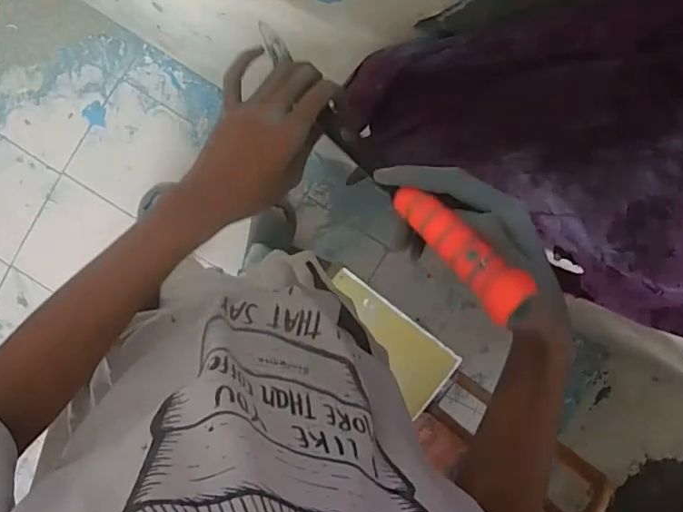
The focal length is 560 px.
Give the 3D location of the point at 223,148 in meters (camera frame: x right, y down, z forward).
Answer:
(-0.089, -0.081, 0.409)

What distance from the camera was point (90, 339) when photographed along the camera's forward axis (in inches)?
15.28

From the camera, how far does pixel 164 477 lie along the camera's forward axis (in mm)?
262

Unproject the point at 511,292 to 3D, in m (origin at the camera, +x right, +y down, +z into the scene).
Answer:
(0.095, 0.021, 0.301)

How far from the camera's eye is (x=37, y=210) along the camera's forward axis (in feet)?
4.363

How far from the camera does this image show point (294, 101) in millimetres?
426

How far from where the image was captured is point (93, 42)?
129.6 centimetres

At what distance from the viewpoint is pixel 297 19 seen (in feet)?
2.229

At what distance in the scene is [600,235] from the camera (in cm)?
70.6

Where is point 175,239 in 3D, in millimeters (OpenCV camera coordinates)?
(-125, -11, 410)

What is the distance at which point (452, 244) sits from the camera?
33.1 centimetres

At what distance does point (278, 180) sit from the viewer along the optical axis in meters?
0.425
